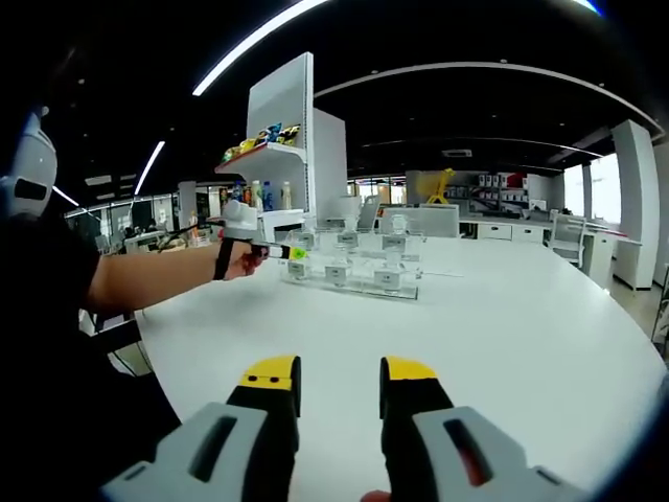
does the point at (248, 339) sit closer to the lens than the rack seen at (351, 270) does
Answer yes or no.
yes
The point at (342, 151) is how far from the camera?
The camera is 363.0 cm from the point at (342, 151).
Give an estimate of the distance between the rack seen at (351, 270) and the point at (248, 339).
They're about 25.2 cm apart.
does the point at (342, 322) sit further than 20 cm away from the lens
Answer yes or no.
yes
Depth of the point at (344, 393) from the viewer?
About 19.0 cm.
